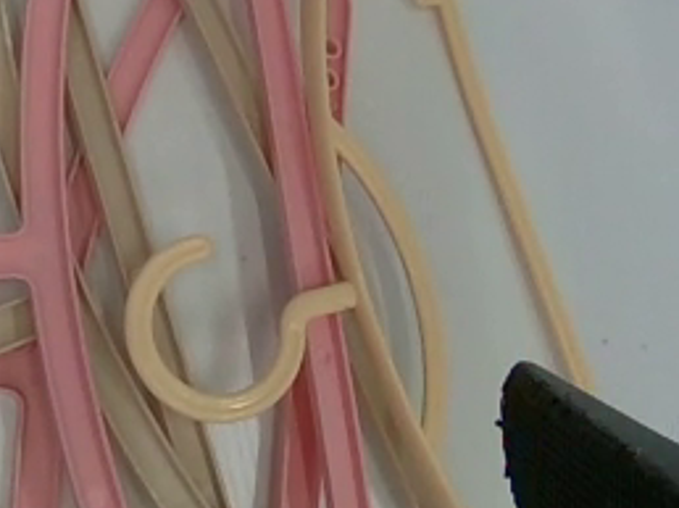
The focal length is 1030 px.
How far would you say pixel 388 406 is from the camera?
1.281 feet

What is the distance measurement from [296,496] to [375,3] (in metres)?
0.215

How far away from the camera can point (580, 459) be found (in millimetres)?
123

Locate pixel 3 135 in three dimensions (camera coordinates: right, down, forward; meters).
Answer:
(-0.120, -0.043, 0.357)

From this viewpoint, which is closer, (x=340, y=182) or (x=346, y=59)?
(x=340, y=182)

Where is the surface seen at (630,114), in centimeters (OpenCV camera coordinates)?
(13.4, -6.5, 50.6)

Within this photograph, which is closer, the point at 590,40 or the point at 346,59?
the point at 346,59

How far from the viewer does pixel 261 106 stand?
1.313ft

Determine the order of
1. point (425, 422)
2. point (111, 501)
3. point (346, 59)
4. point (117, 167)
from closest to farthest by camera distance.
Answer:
point (111, 501)
point (117, 167)
point (425, 422)
point (346, 59)

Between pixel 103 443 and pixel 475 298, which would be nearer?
pixel 103 443

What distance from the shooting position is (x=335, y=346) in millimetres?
385

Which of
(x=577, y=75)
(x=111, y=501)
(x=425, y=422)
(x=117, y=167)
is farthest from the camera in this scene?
(x=577, y=75)

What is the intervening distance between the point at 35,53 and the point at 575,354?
0.257 metres

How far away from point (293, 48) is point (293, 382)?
132mm

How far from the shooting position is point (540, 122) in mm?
481

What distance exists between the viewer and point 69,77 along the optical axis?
0.373 metres

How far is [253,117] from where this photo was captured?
15.77 inches

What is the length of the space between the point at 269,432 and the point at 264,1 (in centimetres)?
17.1

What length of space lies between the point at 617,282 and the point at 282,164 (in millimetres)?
174

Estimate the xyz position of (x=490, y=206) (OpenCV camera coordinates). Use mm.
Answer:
(64, -20, 459)

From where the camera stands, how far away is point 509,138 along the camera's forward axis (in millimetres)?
471

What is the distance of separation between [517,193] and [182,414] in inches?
7.32

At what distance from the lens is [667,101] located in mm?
517
